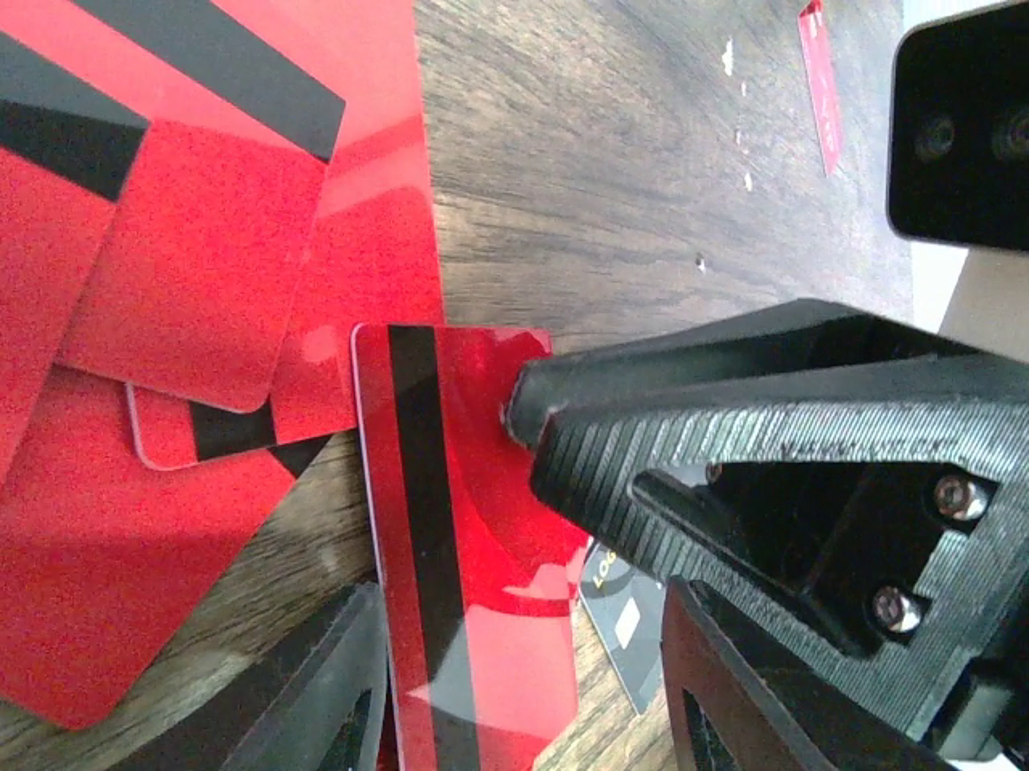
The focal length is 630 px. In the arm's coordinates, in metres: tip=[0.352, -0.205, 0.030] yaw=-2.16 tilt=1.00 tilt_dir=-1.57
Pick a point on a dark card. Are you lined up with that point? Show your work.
Dark card: pixel (627, 617)
Going straight down, the gripper lands at: (432, 599)
Error right in the image ≈ 0.071 m
Error up in the image ≈ -0.021 m
Image right, in the arm's axes = (cos(yaw), sin(yaw)) = (cos(-2.16), sin(-2.16)) = (-0.556, -0.831)
Image up, in the arm's axes = (-sin(yaw), cos(yaw)) = (0.831, -0.556)
Move = error right × image right + error up × image up = 0.071 × (-0.556, -0.831) + (-0.021) × (0.831, -0.556) = (-0.057, -0.047) m
New position = tip + move = (0.352, -0.205) + (-0.057, -0.047) = (0.295, -0.252) m
Length of the move = √((-0.057)² + (-0.047)²) = 0.074 m
Lined up (within 0.02 m)? 0.074 ≥ 0.02, so no
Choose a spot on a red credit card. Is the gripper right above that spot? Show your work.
Red credit card: pixel (467, 546)
Going straight down, the gripper lands at: (432, 599)
Error right in the image ≈ 0.009 m
Error up in the image ≈ 0.007 m
Image right, in the arm's axes = (cos(yaw), sin(yaw)) = (cos(-2.16), sin(-2.16)) = (-0.556, -0.831)
Image up, in the arm's axes = (-sin(yaw), cos(yaw)) = (0.831, -0.556)
Move = error right × image right + error up × image up = 0.009 × (-0.556, -0.831) + 0.007 × (0.831, -0.556) = (0.001, -0.011) m
New position = tip + move = (0.352, -0.205) + (0.001, -0.011) = (0.353, -0.216) m
Length of the move = √(0.001² + (-0.011)²) = 0.011 m
Lined up (within 0.02 m)? 0.011 < 0.02, so yes
